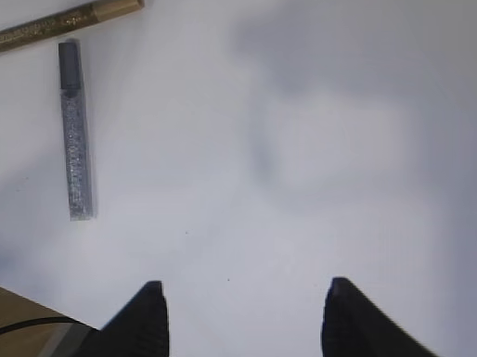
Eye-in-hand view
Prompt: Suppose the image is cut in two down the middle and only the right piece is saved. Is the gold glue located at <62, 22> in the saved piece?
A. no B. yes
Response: A. no

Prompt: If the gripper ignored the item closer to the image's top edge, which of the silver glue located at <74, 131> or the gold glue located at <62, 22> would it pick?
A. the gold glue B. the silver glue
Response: B. the silver glue

